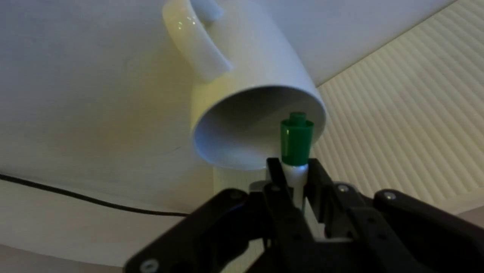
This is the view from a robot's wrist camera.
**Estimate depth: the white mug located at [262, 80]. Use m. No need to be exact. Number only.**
0.14

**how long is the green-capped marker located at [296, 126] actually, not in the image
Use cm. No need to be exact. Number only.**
3

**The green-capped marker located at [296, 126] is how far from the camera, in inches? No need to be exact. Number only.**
6

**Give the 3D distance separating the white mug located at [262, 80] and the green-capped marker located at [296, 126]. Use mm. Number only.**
30

